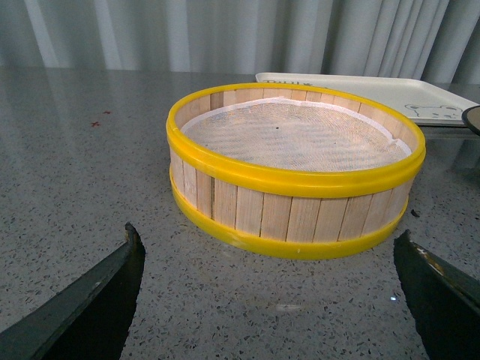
the yellow-rimmed wooden steamer basket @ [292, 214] left or right of hand: Right.
the yellow-rimmed wooden steamer basket depth (from camera): 7.3 inches.
